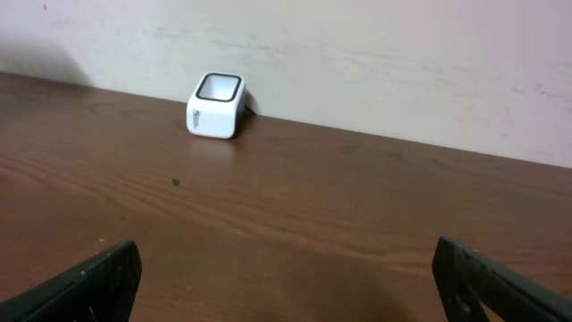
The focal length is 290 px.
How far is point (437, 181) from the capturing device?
0.46m

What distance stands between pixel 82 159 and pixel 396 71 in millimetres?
536

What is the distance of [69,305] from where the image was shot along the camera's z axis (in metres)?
0.07

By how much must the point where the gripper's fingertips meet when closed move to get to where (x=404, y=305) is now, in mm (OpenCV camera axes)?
(113, 100, 172)

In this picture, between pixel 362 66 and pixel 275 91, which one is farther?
pixel 275 91

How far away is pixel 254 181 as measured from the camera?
0.42m

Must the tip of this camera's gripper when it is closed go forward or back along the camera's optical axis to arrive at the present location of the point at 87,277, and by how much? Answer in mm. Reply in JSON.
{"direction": "back", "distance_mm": 19}

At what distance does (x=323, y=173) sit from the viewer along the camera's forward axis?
452 millimetres

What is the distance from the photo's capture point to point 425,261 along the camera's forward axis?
31.5 cm

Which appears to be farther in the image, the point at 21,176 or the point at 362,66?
the point at 362,66

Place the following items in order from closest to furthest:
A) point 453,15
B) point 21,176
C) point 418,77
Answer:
1. point 21,176
2. point 453,15
3. point 418,77

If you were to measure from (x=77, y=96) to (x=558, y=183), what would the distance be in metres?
0.95

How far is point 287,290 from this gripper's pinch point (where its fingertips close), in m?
0.20

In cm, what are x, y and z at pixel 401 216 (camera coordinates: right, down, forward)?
(15.4, 7.4, 37.6)

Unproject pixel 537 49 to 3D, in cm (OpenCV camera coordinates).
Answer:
(40.7, -17.6, 46.0)

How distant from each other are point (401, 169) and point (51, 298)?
483 millimetres

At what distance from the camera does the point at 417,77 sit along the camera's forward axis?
20.41 inches

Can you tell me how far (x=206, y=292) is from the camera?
0.860ft

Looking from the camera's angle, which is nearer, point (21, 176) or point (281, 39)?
point (21, 176)

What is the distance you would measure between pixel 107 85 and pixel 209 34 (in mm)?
299

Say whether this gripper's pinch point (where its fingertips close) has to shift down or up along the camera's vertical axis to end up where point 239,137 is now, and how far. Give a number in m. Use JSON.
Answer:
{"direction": "up", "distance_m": 0.076}

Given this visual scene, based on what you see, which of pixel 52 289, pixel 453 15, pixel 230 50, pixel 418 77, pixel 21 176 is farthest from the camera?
pixel 230 50

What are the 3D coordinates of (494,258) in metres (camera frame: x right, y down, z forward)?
(0.240, 0.113, 0.326)

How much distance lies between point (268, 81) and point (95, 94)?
40.3 cm

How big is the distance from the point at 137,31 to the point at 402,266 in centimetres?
64.4

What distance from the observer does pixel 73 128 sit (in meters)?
0.51

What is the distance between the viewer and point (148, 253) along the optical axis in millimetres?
294
